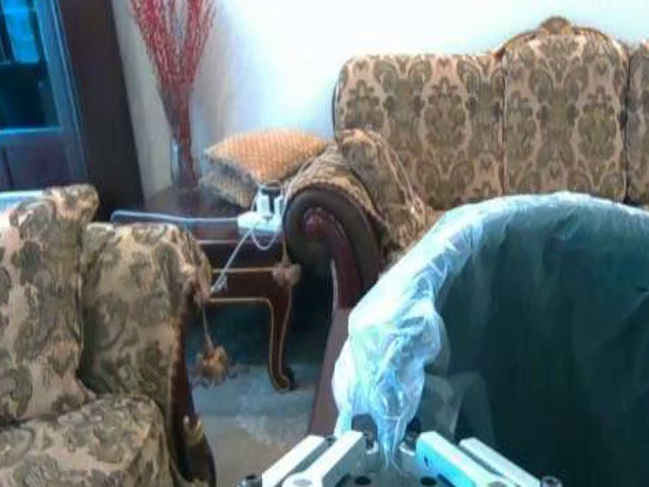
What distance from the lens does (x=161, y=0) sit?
7.370 feet

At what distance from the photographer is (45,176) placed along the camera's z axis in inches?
87.44

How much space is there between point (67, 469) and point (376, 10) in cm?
195.7

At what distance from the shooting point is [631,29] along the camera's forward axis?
2.047 meters

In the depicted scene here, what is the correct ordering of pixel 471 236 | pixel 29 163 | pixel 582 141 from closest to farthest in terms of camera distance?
pixel 471 236
pixel 582 141
pixel 29 163

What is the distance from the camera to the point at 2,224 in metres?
1.056

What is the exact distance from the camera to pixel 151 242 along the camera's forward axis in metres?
1.142

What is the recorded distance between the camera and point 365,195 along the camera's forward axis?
1.609 meters

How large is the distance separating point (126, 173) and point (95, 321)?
1571 millimetres

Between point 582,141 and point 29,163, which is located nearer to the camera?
point 582,141

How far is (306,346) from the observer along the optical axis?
6.151 feet

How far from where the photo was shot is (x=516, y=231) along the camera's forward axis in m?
0.221

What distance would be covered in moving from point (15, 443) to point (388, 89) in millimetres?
1636

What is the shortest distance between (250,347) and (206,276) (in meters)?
0.688

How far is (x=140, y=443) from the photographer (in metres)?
0.920

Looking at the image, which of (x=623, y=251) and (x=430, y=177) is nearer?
(x=623, y=251)

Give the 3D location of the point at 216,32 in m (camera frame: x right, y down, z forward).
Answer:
(-0.544, -0.806, 2.375)

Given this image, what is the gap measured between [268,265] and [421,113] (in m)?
0.873

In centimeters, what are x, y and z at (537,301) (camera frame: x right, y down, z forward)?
(11.7, 2.3, 23.4)

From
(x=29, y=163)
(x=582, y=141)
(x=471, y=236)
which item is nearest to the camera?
(x=471, y=236)

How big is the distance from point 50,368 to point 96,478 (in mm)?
256

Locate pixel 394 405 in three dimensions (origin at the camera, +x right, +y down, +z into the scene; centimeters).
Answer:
(2.7, 4.7, 16.9)

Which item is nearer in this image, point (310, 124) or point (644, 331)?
point (644, 331)
